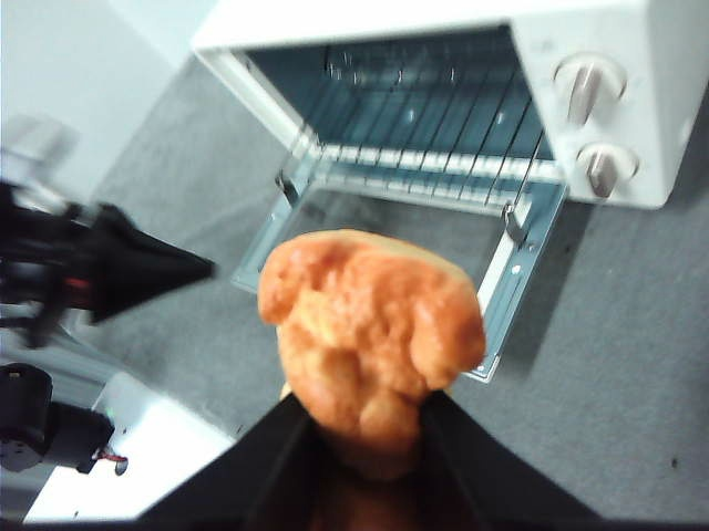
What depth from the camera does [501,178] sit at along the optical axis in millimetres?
413

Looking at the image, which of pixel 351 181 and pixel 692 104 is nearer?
pixel 692 104

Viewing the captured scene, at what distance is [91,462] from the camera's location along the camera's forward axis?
567mm

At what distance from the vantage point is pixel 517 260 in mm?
396

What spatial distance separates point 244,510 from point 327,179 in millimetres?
521

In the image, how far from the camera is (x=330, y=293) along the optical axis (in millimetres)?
94

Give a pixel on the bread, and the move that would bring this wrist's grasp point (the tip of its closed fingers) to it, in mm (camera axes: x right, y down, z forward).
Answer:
(371, 332), offset (0, -17, -32)

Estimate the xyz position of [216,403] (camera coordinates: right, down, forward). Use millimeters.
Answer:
(-148, 140, 503)

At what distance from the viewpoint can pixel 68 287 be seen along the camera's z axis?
31.6cm

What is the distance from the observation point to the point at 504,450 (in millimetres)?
82

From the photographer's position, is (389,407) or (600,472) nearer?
(389,407)

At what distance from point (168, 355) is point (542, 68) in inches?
19.09

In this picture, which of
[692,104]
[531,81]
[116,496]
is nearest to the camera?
[531,81]

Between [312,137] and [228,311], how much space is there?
0.695 ft

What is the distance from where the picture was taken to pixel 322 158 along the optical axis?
544 millimetres

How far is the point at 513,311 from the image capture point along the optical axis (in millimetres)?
383

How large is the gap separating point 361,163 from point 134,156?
1.670 feet

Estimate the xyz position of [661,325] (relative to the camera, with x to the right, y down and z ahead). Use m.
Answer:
(0.201, 0.042, 0.338)
